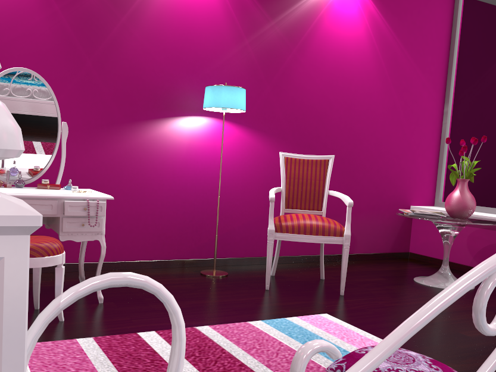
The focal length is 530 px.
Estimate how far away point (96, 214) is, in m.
2.743
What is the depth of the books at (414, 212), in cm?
400.0
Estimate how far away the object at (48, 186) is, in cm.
302.7
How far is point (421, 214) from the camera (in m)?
3.954
